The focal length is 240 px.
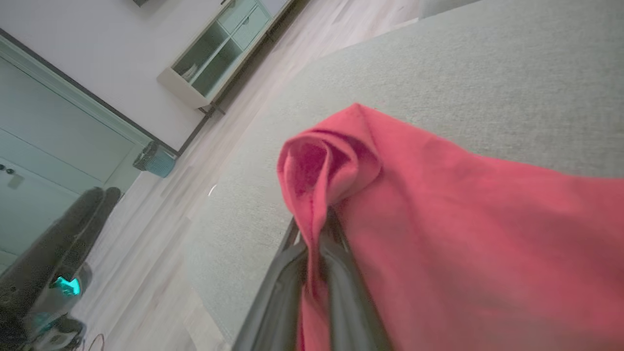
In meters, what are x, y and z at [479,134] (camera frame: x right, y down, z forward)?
(0.124, -0.045, 0.176)

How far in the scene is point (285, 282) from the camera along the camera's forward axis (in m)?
0.07

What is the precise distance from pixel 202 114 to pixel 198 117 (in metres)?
0.05

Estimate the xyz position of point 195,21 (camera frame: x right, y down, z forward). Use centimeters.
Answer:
(-103.5, -153.1, 206.6)

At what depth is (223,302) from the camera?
285 millimetres

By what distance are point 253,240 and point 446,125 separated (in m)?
0.24

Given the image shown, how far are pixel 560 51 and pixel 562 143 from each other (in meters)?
0.09

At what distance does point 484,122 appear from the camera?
178mm

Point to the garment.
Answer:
[438, 219]

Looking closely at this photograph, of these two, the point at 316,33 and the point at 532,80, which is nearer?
the point at 532,80

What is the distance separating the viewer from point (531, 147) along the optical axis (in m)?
0.15

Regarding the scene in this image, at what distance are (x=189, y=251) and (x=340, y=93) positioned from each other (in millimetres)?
360

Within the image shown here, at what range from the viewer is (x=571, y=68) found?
6.16 inches

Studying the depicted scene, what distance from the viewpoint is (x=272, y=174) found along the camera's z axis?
342mm

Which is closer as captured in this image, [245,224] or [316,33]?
[245,224]

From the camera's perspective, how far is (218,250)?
1.146 feet

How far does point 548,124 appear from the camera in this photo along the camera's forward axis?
148mm

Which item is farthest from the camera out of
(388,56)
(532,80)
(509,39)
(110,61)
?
(110,61)
